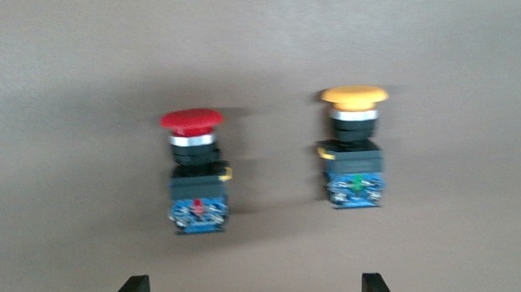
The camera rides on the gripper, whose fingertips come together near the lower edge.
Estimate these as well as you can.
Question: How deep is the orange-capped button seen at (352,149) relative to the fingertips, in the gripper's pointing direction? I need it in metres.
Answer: 0.071 metres forward.

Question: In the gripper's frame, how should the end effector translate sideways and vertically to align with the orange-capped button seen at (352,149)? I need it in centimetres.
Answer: Go 5.8 centimetres right and 5.2 centimetres up.

